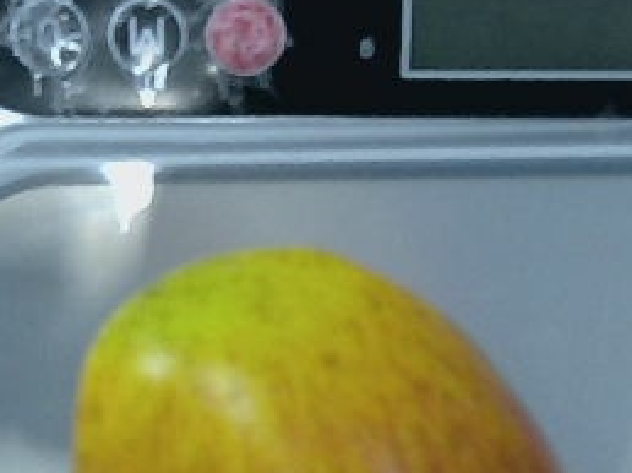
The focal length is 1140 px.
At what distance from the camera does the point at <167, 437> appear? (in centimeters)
approximately 11.8 cm

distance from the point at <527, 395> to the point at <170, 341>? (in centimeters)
approximately 6.5 cm

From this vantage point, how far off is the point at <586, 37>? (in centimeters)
approximately 16.9 cm

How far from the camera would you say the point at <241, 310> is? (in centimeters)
approximately 12.2 cm

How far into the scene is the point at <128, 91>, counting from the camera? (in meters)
approximately 0.165 m

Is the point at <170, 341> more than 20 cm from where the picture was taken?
no

